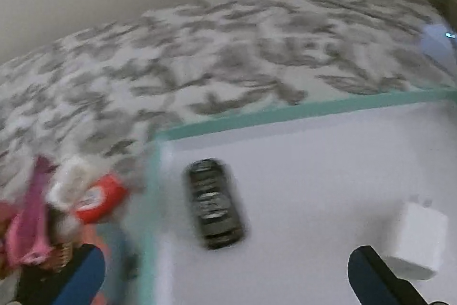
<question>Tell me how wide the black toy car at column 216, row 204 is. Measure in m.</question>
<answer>0.03 meters</answer>
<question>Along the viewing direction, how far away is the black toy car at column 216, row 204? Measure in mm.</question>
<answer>196 millimeters</answer>
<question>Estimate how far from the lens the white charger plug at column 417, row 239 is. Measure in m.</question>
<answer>0.15 meters</answer>
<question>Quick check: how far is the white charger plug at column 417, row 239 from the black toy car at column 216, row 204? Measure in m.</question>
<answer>0.14 meters</answer>
